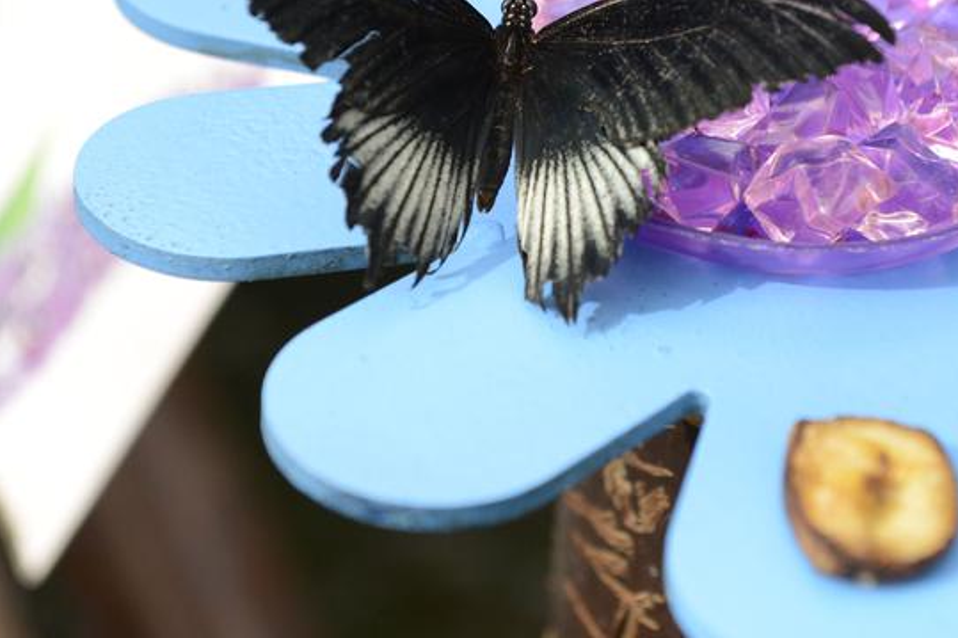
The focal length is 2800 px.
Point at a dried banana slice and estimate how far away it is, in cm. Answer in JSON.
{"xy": [870, 496], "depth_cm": 42.4}
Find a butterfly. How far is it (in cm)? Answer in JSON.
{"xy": [505, 80], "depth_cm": 47.5}
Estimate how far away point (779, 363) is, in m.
0.457
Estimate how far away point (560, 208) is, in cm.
45.8
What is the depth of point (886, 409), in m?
0.450
